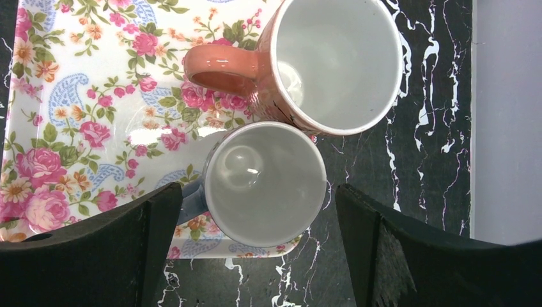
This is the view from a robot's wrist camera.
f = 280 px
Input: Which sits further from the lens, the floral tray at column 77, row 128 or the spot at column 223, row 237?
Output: I'd go with the spot at column 223, row 237.
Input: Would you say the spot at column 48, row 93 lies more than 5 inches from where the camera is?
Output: Yes
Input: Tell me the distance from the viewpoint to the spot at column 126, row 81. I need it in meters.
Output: Approximately 0.204 meters.
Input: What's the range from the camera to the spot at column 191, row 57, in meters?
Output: I'd say 0.146 meters.
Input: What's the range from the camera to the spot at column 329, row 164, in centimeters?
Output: 26.5 centimeters.
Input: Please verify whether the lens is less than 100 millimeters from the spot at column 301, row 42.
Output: No
